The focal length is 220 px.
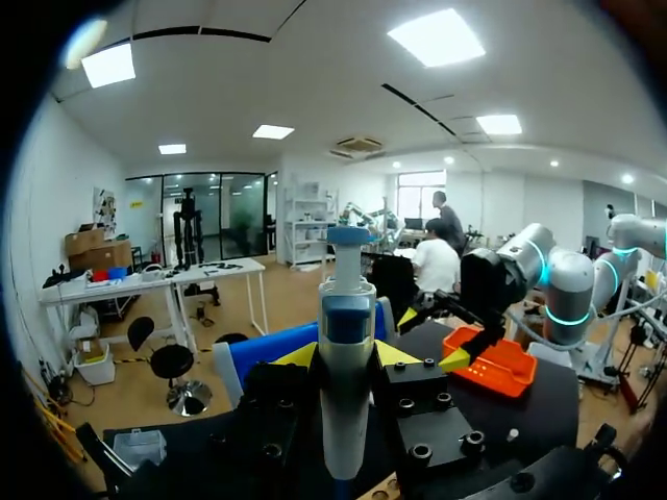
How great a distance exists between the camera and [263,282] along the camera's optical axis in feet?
11.779

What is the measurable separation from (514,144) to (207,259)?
22.735 ft

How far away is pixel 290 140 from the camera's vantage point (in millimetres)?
3637

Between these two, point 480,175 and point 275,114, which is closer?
point 275,114

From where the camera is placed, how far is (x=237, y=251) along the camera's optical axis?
210.67 inches

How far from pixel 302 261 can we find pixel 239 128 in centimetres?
300.1

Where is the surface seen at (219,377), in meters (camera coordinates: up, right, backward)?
(-0.920, -0.977, -1.361)

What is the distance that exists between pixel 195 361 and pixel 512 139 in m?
4.931

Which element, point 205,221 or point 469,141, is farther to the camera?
point 205,221

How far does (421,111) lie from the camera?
2.292m

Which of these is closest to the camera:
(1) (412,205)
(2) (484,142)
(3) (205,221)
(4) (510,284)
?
(4) (510,284)

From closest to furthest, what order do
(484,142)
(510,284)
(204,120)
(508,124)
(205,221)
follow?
(510,284) → (508,124) → (204,120) → (484,142) → (205,221)

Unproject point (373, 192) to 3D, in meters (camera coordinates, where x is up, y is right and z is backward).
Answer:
(1.957, 0.850, -6.082)

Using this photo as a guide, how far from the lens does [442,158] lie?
13.181 feet

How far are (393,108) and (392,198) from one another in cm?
404.5

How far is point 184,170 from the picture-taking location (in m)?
4.001

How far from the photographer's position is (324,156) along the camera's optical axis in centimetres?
490.2

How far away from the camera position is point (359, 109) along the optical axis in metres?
2.443

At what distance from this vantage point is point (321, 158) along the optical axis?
4.877 metres

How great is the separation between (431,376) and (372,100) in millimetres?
2897

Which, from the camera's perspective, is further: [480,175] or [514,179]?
[480,175]

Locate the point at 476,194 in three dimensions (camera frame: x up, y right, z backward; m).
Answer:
(1.580, 3.159, -4.416)

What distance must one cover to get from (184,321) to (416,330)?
5.409 ft
